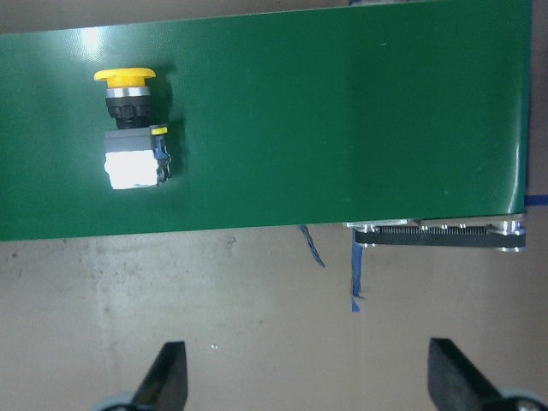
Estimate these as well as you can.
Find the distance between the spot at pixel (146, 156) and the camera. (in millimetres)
Approximately 270 mm.
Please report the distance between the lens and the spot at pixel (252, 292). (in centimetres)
Approximately 38.7 cm.
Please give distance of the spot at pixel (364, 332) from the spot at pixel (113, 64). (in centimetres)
Approximately 32.1 cm.
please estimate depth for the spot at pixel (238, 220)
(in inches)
Approximately 11.8 in.
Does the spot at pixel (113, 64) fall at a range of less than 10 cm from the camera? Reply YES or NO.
NO.
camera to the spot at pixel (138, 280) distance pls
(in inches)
Approximately 15.3 in.
